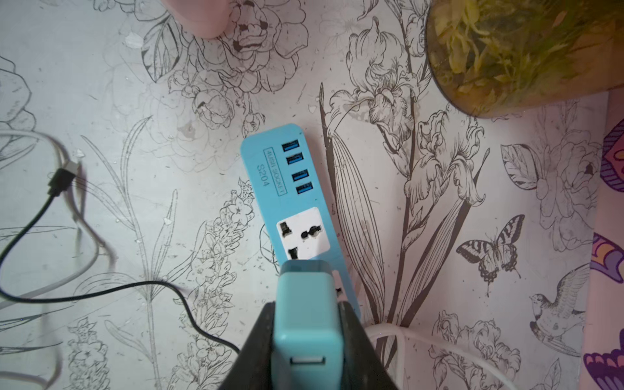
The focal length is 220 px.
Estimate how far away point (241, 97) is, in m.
0.183
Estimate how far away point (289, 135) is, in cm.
16.1
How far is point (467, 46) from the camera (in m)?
0.188
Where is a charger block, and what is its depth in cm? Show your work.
Location: (274, 152)
Edges: (270, 238), (330, 218)
Apparent size = √((330 - 270)² + (238 - 218)²) = 63 px
Physical size ≈ 4.8 cm
Depth = focal length × physical size / apparent size = 220 × 4.8 / 63 = 16.8 cm
